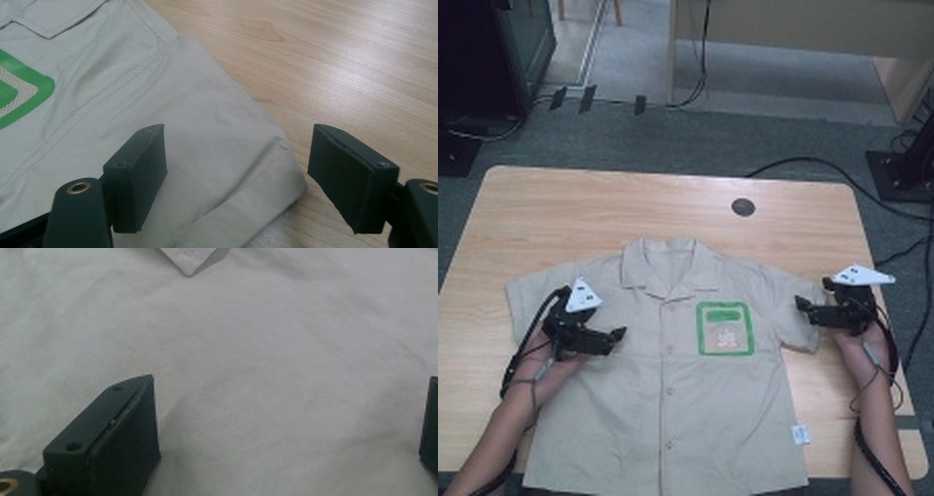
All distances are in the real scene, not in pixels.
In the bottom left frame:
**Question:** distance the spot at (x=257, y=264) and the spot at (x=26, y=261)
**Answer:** Approx. 8.2 centimetres.

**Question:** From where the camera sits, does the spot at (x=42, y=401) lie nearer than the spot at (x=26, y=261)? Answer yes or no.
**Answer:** Yes.

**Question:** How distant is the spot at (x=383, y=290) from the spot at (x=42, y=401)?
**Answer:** Approx. 11.2 centimetres.

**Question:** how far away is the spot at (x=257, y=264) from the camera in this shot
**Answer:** Approx. 13.3 centimetres.

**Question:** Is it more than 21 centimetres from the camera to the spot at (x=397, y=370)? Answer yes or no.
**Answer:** No.

